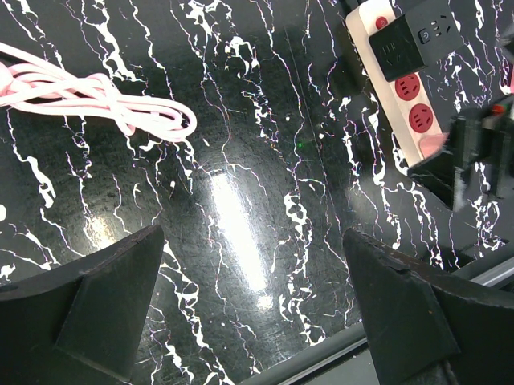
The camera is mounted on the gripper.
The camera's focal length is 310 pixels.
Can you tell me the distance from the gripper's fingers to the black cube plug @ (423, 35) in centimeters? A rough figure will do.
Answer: 30
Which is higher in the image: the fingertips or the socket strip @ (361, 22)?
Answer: the socket strip @ (361, 22)
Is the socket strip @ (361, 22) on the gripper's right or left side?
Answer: right
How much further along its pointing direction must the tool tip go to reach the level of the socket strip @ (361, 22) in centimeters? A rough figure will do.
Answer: 31
